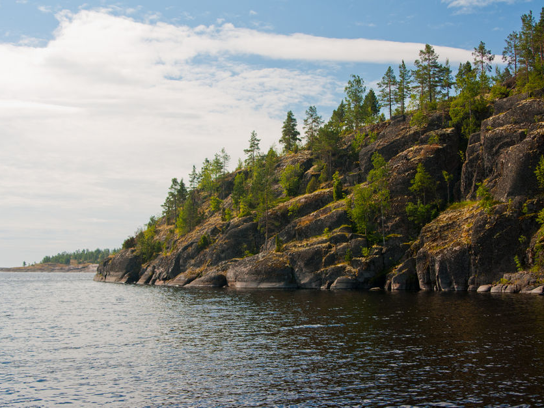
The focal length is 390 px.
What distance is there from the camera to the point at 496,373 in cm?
2295

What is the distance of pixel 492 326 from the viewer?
35.6 m

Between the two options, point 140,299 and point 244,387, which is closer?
point 244,387

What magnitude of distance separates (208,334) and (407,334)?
19.6 meters

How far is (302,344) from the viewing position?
110 feet

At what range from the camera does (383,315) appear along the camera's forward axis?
46016 mm

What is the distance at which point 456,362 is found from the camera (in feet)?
84.5

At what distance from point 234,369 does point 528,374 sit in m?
18.5

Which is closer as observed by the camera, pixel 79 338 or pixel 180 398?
pixel 180 398

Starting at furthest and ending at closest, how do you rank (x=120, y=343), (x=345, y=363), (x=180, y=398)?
(x=120, y=343)
(x=345, y=363)
(x=180, y=398)

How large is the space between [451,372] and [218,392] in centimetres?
1426

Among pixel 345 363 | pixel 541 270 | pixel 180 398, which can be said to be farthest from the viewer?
pixel 541 270

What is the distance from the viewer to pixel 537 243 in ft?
214

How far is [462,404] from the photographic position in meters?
18.7

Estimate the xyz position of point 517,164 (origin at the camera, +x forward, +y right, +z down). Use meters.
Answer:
(73.39, 47.48, -7.53)

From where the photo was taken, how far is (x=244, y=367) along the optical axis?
2766cm

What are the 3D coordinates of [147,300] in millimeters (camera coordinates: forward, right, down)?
(76087, -24202, 18873)

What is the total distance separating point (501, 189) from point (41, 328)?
80.9m

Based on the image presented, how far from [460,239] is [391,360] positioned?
55101mm

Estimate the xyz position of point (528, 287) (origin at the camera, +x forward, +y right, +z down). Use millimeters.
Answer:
(62272, 42026, 13678)

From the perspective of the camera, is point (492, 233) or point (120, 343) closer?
point (120, 343)

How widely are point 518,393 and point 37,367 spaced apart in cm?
3198

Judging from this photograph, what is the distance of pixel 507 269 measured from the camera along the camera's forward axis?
68.1m
